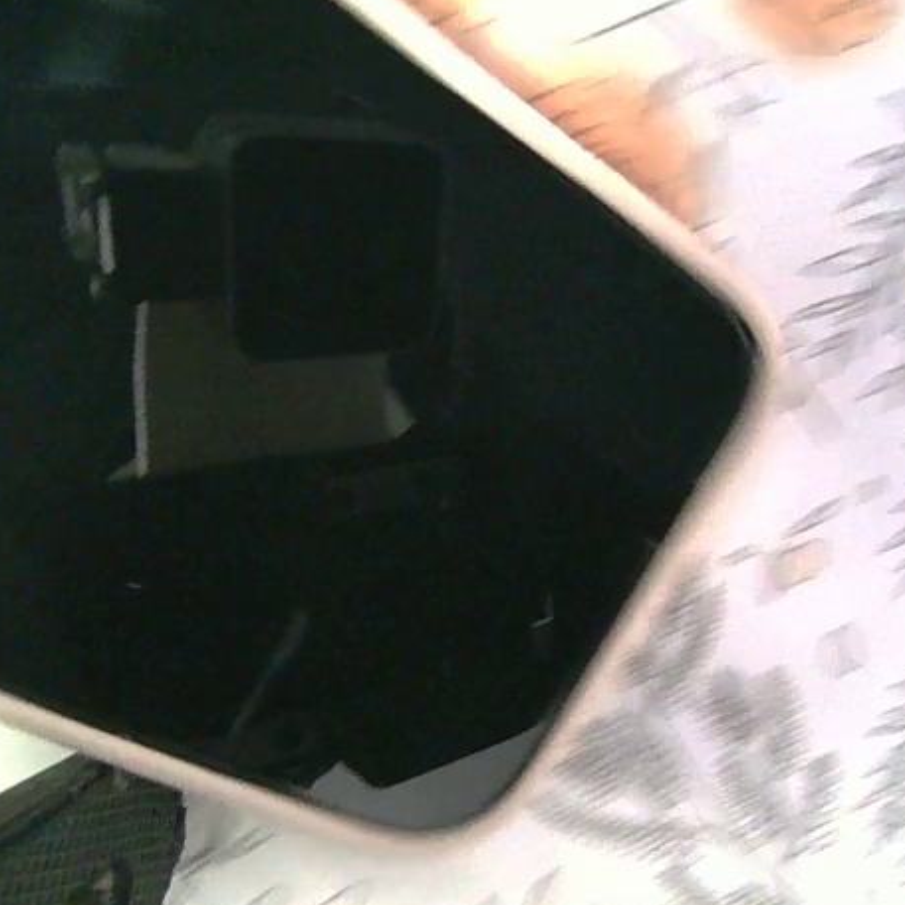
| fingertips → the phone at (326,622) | 3.4 cm. |
